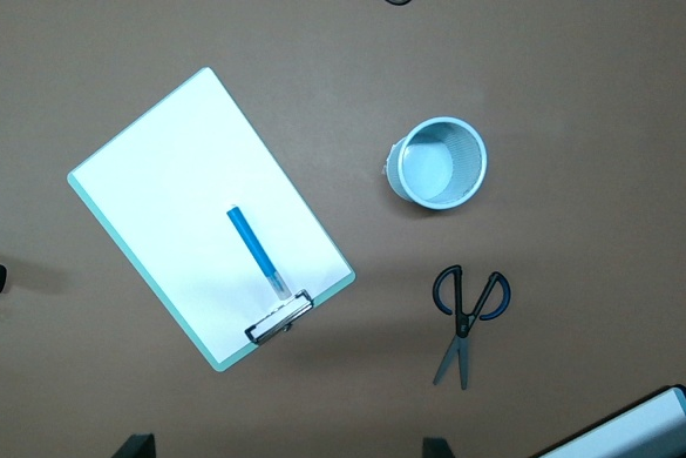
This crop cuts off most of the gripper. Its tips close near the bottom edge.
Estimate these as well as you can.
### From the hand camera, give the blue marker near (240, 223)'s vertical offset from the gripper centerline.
up 8.7 centimeters

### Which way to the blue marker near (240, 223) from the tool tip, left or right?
left

